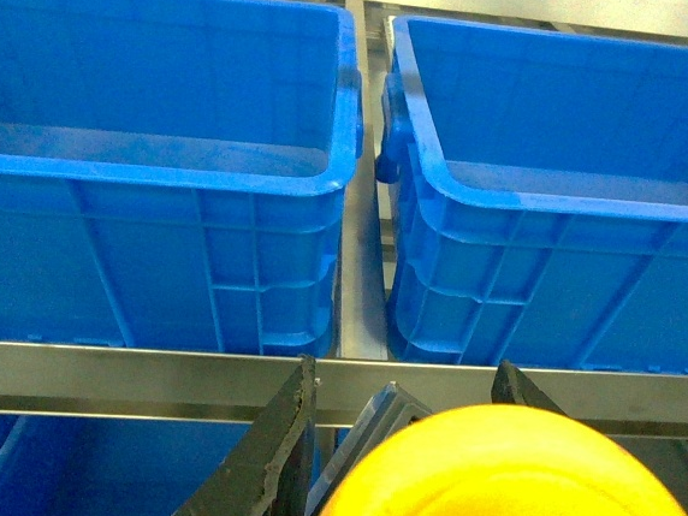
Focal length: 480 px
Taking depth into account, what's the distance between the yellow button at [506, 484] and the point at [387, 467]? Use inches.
0.6 in.
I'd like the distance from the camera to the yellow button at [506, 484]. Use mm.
63 mm.
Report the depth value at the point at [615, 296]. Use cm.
31.3 cm.
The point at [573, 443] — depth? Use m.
0.074 m.
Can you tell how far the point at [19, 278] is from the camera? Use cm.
30.0 cm.
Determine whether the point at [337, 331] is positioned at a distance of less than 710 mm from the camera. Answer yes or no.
Yes.
